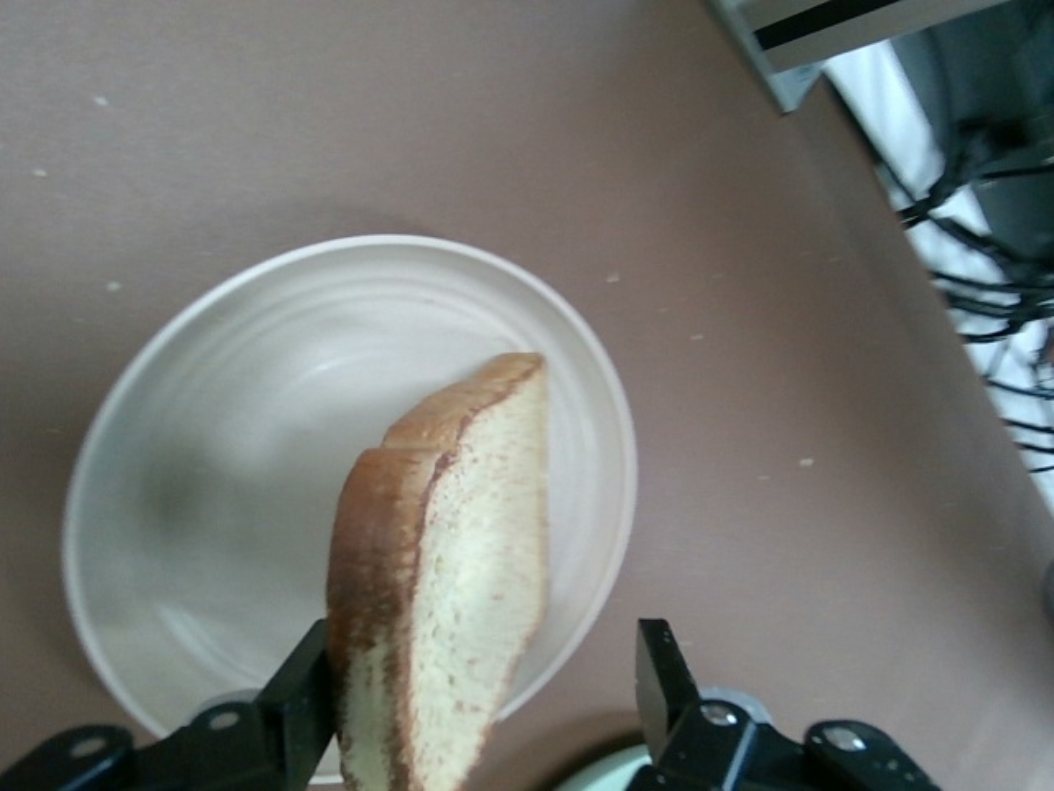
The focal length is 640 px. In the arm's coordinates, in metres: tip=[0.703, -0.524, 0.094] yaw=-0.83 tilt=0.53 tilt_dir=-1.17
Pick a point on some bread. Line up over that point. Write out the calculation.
Bread: at (437, 585)
Going straight down, the gripper lands at: (475, 623)
Gap right in the image ≈ -0.014 m
Gap up in the image ≈ 0.023 m
Image right, in the arm's axes = (cos(yaw), sin(yaw)) = (cos(-0.83), sin(-0.83)) = (0.675, -0.738)
Image up, in the arm's axes = (-sin(yaw), cos(yaw)) = (0.738, 0.675)
Move = gap right × image right + gap up × image up = -0.014 × (0.675, -0.738) + 0.023 × (0.738, 0.675) = (0.008, 0.026) m
Target = tip + move = (0.703, -0.524) + (0.008, 0.026) = (0.711, -0.498) m
Distance to move = √(0.008² + 0.026²) = 0.027 m
Lined up before the move (within 0.02 m)? 0.027 ≥ 0.02, so no
